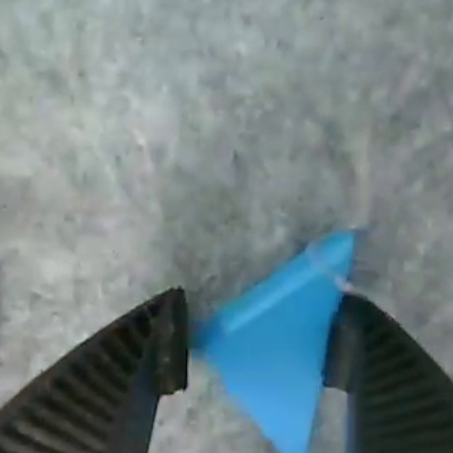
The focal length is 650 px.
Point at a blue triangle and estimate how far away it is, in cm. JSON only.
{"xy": [265, 340], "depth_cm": 12.0}
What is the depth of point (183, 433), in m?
0.13
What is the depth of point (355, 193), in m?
0.12
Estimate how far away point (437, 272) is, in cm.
11.9
